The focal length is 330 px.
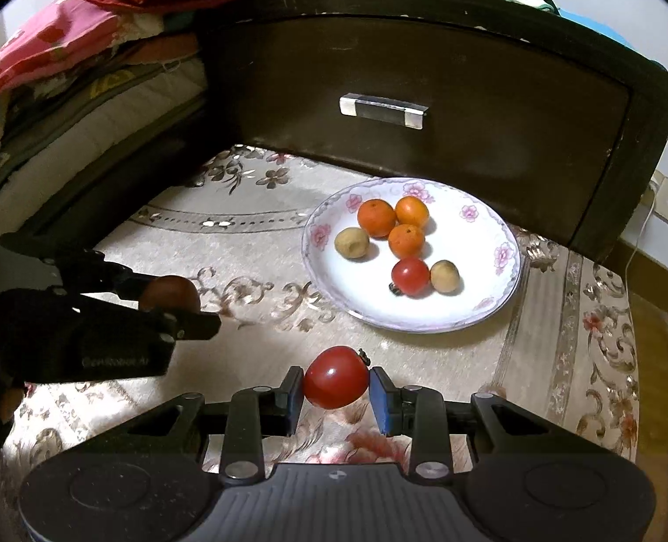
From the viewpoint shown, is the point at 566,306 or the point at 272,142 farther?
the point at 272,142

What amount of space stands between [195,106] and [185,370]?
0.39 meters

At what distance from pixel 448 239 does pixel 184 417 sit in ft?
0.88

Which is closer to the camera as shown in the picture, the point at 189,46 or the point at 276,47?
the point at 276,47

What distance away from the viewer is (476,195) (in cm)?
31.1

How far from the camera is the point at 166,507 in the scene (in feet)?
0.13

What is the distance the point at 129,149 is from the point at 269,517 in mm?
443

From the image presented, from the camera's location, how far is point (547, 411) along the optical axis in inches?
6.90

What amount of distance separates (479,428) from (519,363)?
6.65 inches

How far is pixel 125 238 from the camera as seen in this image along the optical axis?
0.33 metres

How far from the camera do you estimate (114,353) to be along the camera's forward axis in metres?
0.10

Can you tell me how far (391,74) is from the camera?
0.27 m

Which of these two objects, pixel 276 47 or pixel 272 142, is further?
pixel 272 142

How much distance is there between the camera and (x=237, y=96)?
387mm

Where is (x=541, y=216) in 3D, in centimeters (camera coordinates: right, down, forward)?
(21.0, -6.0, 27.9)

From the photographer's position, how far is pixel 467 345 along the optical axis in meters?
0.22

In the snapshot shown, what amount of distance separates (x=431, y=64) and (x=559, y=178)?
15.7 centimetres

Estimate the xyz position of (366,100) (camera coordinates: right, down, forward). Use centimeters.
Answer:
(3.2, -17.0, 29.1)

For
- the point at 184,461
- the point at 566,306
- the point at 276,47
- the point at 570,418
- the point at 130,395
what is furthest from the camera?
the point at 276,47

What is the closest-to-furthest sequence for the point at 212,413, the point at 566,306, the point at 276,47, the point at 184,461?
the point at 184,461
the point at 212,413
the point at 566,306
the point at 276,47

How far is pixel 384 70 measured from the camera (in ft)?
0.89

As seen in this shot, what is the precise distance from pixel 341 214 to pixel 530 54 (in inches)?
9.03

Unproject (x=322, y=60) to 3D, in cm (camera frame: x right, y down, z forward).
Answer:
(-1.3, -22.6, 29.4)
